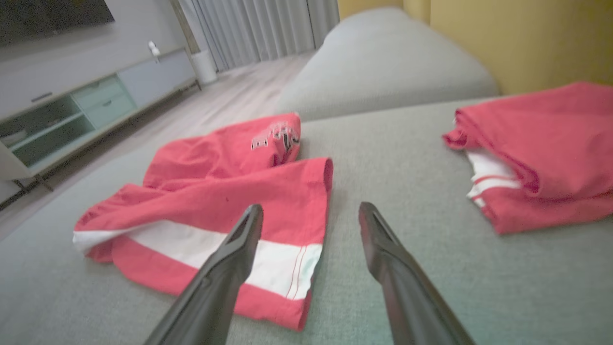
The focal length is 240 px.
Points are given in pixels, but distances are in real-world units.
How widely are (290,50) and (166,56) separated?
177.7cm

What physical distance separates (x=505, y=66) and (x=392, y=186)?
541 millimetres

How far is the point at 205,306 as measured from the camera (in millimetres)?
59

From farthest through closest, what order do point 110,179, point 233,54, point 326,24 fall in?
point 233,54, point 326,24, point 110,179

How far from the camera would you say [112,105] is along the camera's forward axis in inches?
78.09

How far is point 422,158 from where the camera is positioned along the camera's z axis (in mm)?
251

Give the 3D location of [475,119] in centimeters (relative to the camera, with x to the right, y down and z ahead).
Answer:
(16.8, -5.3, 23.8)

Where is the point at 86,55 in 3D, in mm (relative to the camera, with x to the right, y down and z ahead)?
(-1977, -1053, 2128)

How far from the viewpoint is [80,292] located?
220mm

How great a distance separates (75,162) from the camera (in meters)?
1.90

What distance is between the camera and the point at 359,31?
4.259ft

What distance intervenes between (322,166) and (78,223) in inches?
11.03

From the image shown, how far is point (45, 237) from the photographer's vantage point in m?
0.32

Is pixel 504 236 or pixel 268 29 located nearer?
pixel 504 236

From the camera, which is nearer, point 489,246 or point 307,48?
point 489,246

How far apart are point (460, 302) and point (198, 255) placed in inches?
8.18

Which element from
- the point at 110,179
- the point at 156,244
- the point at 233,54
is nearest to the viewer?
the point at 156,244

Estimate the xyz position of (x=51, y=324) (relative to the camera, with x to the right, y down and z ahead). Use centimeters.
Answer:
(-24.3, 14.4, 20.0)

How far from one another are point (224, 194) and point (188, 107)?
2.62 m

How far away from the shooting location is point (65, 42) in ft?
6.46

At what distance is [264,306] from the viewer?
15.7 centimetres

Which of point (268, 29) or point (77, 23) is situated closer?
point (77, 23)

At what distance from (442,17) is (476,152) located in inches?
44.55
